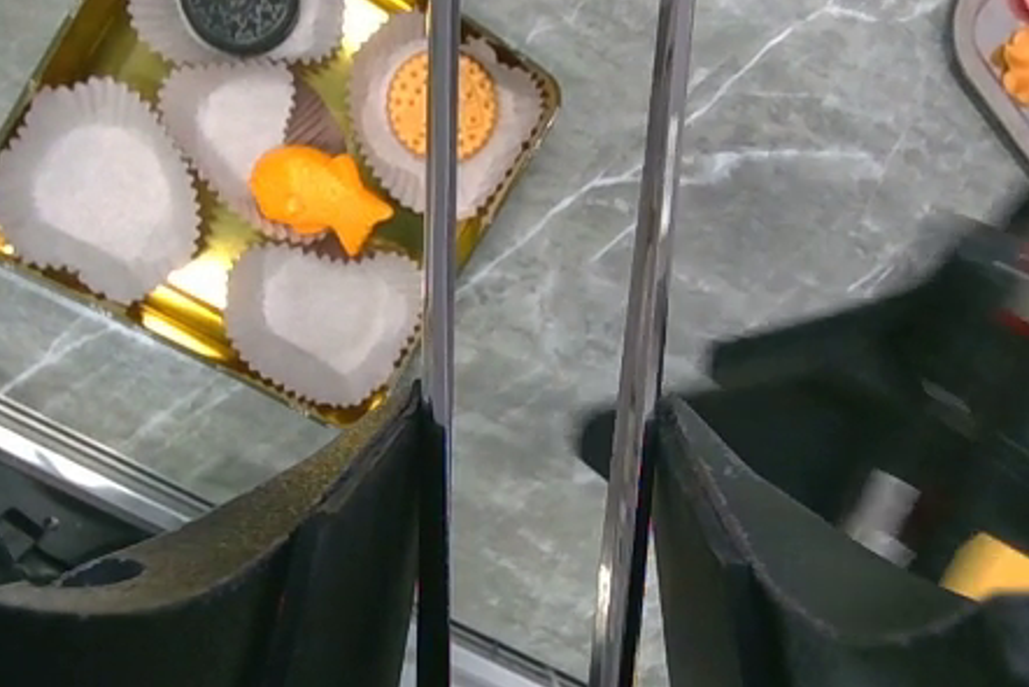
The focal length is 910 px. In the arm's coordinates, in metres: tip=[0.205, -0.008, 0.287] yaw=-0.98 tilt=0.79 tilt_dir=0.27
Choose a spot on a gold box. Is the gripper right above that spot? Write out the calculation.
Gold box: at (189, 296)
Where the gripper would land: (386, 258)
Gap right in the image ≈ -0.082 m
Gap up in the image ≈ -0.015 m
Image right, in the arm's axes = (cos(yaw), sin(yaw)) = (cos(-0.98), sin(-0.98)) = (0.557, -0.830)
Image up, in the arm's axes = (-sin(yaw), cos(yaw)) = (0.830, 0.557)
Move = gap right × image right + gap up × image up = -0.082 × (0.557, -0.830) + (-0.015) × (0.830, 0.557) = (-0.058, 0.060) m
Goal = tip + move = (0.205, -0.008) + (-0.058, 0.060) = (0.147, 0.052) m
Length of the move = √((-0.058)² + 0.060²) = 0.083 m
Lined up (within 0.02 m)? 0.083 ≥ 0.02, so no
